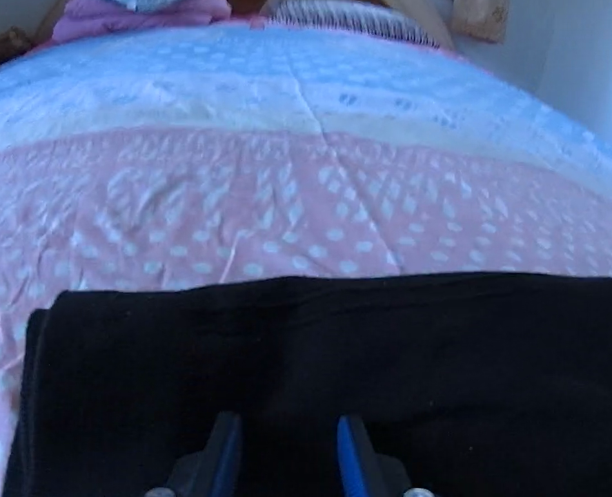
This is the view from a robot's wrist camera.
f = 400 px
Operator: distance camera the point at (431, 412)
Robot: 112 mm
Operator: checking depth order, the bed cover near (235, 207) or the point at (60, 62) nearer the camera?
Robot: The bed cover near (235, 207)
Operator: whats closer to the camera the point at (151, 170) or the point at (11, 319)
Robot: The point at (11, 319)
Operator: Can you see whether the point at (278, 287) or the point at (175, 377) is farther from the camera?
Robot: The point at (278, 287)
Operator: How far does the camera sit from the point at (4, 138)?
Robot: 305 mm
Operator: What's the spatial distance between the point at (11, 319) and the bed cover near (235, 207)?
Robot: 137 mm
